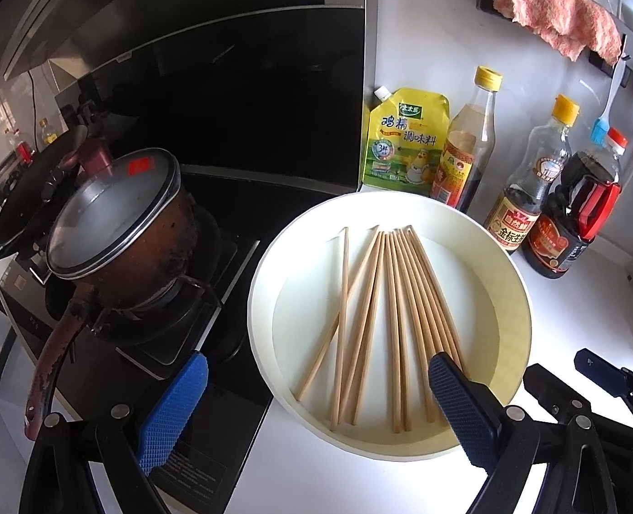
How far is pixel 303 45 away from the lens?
0.924ft

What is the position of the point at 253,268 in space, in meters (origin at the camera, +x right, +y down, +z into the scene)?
(-0.085, 0.015, 0.369)

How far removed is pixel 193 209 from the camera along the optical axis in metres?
0.310

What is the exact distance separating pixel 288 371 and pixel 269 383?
2.47 inches

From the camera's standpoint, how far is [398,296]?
30.4 centimetres

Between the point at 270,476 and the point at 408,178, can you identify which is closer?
the point at 270,476

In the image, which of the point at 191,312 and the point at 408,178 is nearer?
the point at 191,312

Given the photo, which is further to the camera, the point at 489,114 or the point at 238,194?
the point at 238,194

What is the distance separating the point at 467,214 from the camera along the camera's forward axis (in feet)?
1.388

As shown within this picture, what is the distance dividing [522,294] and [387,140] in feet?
0.990

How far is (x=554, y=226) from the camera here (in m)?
0.290

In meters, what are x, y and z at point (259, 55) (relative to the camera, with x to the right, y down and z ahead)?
(-0.078, -0.280, 0.306)

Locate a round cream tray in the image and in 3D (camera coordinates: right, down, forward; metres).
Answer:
(512, 335), at (0.216, 0.083, 0.243)

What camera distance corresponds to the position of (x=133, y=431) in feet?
0.189

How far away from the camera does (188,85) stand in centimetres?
37.0

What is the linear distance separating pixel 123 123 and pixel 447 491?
891 mm

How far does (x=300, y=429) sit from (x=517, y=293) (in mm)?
278

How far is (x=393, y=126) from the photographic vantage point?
1.288ft
